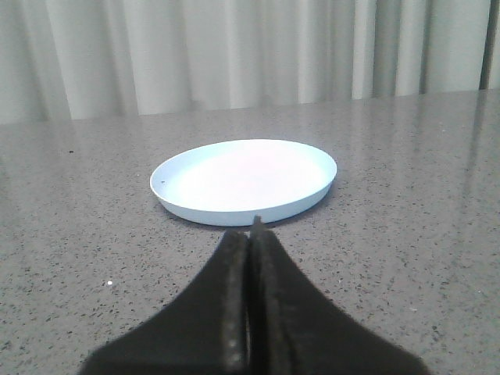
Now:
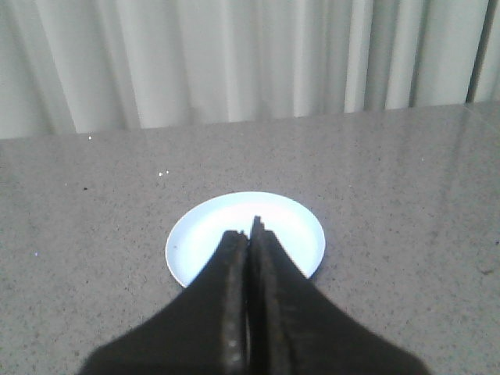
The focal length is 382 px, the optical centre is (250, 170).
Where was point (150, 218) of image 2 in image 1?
[138, 171]
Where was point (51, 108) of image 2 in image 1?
[48, 98]
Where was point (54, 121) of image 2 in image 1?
[50, 112]
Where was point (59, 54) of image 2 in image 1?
[60, 34]
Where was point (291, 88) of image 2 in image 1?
[296, 76]
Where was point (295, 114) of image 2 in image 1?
[301, 101]
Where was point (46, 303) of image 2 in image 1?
[4, 233]
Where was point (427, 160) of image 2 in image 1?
[446, 125]
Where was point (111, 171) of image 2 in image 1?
[102, 143]
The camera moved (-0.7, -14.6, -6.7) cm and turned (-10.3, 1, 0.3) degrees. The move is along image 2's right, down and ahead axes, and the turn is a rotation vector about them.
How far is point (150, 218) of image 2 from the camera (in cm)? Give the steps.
Same point in image 1: (138, 171)
Lens distortion: small
With the camera's turn undone = (138, 171) rotated by (10.3, -1, -0.3) degrees = (129, 102)
Shift in y = 102 − 218 = -116 px
Pixels from centre = 102 − 170 = -68 px
Depth = (focal length × move down − pixels from centre × move ahead) / shift = (382 × (-14.6) − (-68) × (-6.7)) / (-116) = (-5577.2 − 455.6) / (-116) = -6032.8 / (-116) = 52.0 cm
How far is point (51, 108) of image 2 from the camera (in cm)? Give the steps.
Same point in image 1: (48, 98)
Lens distortion: small
With the camera's turn undone = (48, 98) rotated by (10.3, -1, -0.3) degrees = (28, 24)
Shift in y = 24 − 108 = -84 px
Pixels from centre = 24 − 170 = -146 px
Depth = (focal length × move down − pixels from centre × move ahead) / shift = (382 × (-14.6) − (-146) × (-6.7)) / (-84) = (-5577.2 − 978.2) / (-84) = -6555.4 / (-84) = 78.0 cm
